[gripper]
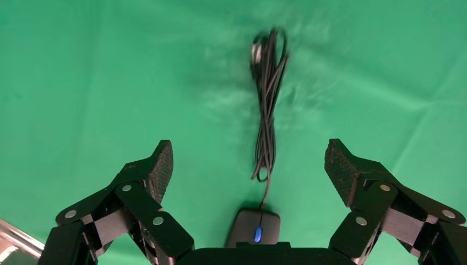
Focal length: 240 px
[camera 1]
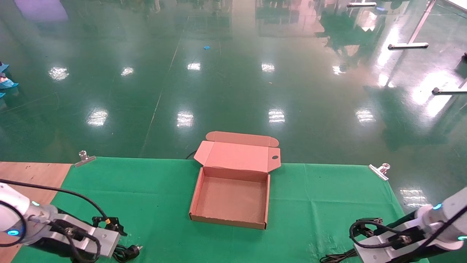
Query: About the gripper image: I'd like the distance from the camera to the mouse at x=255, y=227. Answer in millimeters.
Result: ~266 mm
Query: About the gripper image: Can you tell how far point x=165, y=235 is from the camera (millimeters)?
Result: ~74 mm
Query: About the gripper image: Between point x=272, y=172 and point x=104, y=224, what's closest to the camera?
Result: point x=104, y=224
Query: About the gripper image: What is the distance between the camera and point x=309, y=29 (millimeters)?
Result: ~216 mm
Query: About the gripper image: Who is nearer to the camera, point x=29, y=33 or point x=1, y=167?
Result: point x=29, y=33
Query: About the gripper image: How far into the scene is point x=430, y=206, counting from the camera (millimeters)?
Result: ~90 mm
